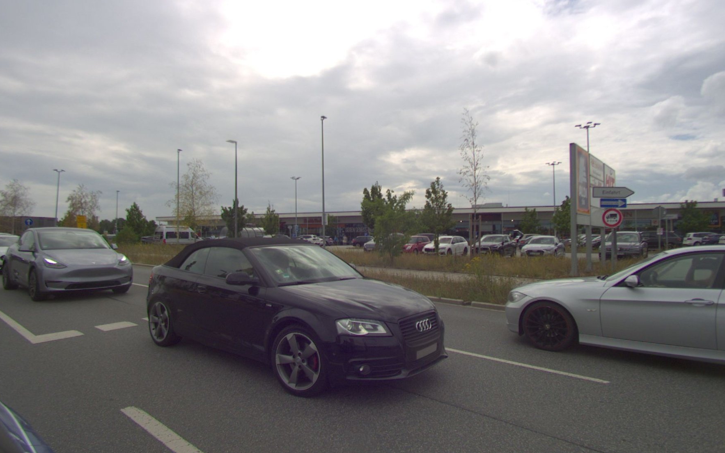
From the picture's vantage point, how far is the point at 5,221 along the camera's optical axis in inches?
1877

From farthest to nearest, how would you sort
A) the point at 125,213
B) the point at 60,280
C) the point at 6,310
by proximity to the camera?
the point at 125,213 > the point at 60,280 > the point at 6,310

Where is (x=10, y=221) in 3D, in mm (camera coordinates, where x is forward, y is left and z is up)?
(47752, 42665, 586)

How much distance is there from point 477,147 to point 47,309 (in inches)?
611

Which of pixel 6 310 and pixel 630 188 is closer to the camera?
pixel 6 310

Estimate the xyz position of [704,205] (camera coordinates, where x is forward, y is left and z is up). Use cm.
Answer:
(6272, -5043, 296)

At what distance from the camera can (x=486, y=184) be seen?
58.6 feet

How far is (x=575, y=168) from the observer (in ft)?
47.8

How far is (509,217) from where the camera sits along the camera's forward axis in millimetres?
74480

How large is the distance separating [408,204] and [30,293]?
45.9 ft

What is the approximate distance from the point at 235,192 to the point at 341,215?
53.8 metres

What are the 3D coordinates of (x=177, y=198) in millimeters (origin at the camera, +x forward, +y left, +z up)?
(30206, 13898, 2016)

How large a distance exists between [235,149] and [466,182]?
1481 centimetres

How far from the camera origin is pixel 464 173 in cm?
1803

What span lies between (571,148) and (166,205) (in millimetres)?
27253

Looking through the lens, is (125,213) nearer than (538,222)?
Yes

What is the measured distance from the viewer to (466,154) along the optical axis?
17.7 metres

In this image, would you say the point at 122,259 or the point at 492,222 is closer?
the point at 122,259

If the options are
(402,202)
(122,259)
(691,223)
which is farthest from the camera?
(691,223)

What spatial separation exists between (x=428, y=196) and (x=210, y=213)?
1748 centimetres

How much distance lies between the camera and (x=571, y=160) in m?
14.6

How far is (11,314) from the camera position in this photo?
7.21 metres

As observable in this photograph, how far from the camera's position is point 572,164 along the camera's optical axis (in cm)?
1459
